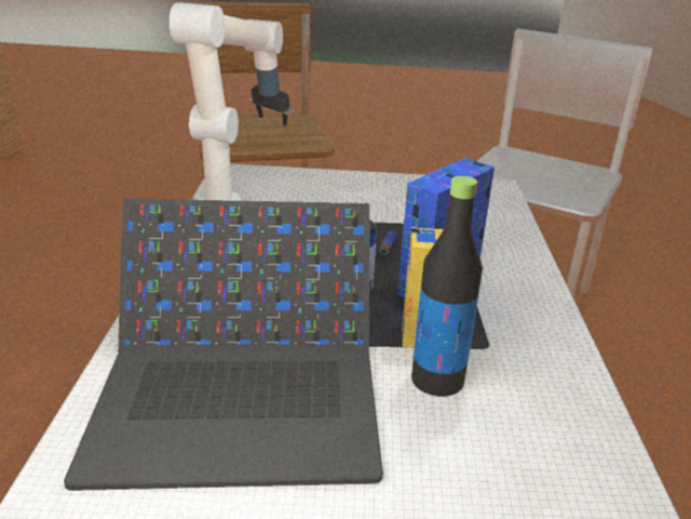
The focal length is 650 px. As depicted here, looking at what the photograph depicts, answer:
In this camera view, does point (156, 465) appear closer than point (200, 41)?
Yes

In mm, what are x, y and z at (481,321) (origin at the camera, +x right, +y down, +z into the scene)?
(219, 101, 1038)

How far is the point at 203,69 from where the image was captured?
3.812ft

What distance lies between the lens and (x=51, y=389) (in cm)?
175.9

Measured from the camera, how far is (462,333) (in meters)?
0.831

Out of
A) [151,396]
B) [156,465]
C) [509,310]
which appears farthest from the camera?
[509,310]

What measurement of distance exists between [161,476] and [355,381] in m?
0.277

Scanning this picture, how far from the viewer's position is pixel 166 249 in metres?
0.938

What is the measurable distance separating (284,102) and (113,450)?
999mm

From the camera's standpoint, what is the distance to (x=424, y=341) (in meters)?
0.849

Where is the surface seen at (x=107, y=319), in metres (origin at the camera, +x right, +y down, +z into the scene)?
(-0.740, 0.187, 2.048)

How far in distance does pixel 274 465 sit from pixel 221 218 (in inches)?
14.47

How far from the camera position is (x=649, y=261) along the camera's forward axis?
251.1 centimetres

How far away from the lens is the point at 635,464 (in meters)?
0.780

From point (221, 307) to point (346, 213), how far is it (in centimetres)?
22.5

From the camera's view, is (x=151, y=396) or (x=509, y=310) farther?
(x=509, y=310)

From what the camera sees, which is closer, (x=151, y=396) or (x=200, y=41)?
(x=151, y=396)

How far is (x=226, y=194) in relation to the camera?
1317 millimetres

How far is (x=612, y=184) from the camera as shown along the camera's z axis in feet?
6.457

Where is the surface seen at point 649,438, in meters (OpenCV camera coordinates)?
(0.795, 0.468, 1.658)

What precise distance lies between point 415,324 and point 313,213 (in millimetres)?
222

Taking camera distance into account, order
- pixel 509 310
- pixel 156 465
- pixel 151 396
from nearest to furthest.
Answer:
pixel 156 465 < pixel 151 396 < pixel 509 310

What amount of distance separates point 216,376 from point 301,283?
6.95 inches
